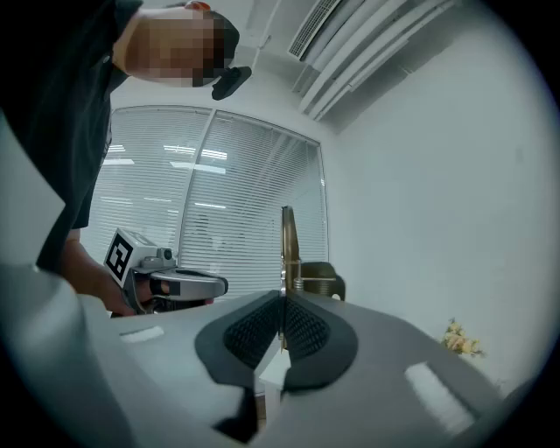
Input: Please tell me the depth of the surface at <199, 250> as seen from the camera.
Output: around 71.4 centimetres
Input: Let me know the depth of the surface at <363, 209>.
Output: around 108.2 centimetres
Input: Could you estimate how far the surface at <332, 115> is from the camera?
Output: around 150.5 centimetres
Input: How far apart, point to point, are the surface at <332, 115> and the surface at <235, 156>?
Output: around 159.3 centimetres
Input: From the camera, how far is the surface at <206, 209>?
Output: around 77.1 centimetres
Input: For this photo, is the surface at <339, 252> or the surface at <235, 156> closer to the camera?
Output: the surface at <235, 156>
Input: What depth would a depth sensor at the camera report for the surface at <246, 234>?
Output: around 84.7 centimetres
